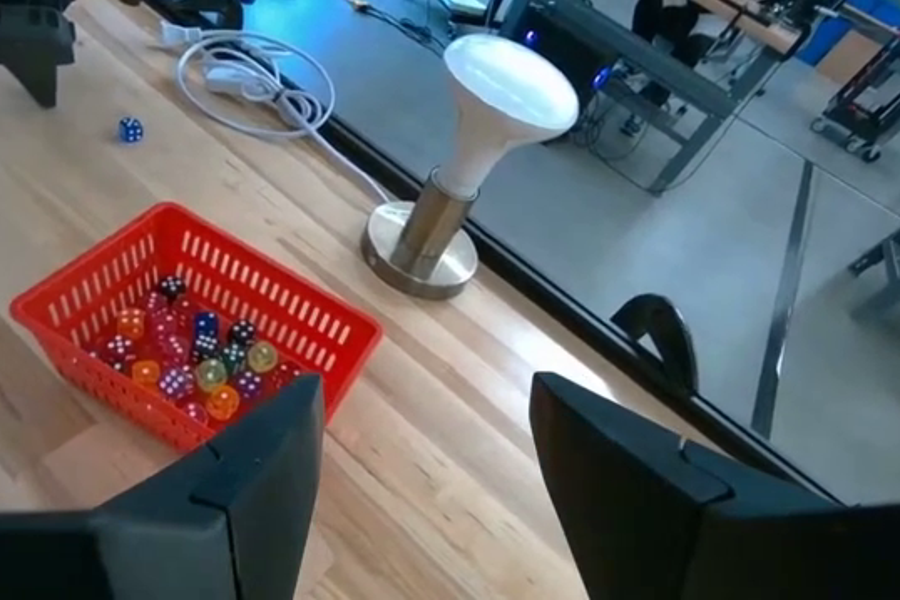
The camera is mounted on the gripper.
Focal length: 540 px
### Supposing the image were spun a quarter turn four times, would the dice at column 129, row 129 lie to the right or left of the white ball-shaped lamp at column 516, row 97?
left

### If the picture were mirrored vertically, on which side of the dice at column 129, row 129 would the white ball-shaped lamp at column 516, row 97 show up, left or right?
right

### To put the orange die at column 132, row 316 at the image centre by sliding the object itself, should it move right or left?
right

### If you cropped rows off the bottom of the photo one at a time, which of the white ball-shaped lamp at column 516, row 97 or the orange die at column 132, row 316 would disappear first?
the orange die

